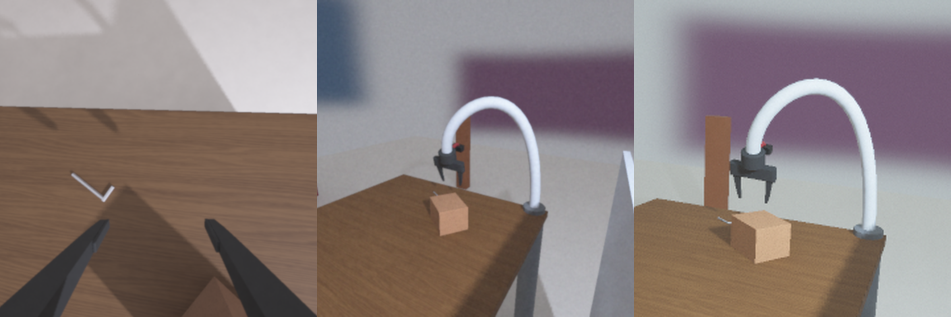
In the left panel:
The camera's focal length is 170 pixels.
> The hex key at x=93, y=190: nearer than 0.2 m to the end effector's fingertips?
A: No
B: Yes
B
